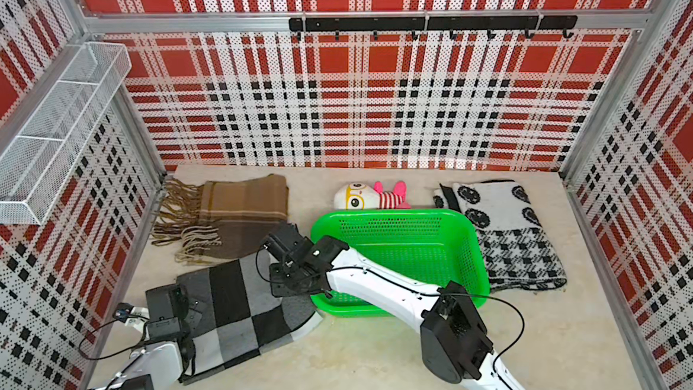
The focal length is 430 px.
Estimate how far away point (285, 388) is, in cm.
86.6
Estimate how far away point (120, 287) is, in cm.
106.4
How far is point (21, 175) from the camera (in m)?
0.710
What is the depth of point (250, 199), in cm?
114.5
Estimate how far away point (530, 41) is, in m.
0.986
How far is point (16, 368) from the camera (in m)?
0.745
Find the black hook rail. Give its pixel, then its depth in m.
(411, 25), 0.903 m
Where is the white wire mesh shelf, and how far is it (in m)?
(12, 191), 0.689 m
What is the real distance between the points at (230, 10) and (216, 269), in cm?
57.6
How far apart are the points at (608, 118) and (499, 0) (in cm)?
43.2
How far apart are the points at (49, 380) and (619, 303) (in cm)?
123.8
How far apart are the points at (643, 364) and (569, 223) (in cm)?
36.8
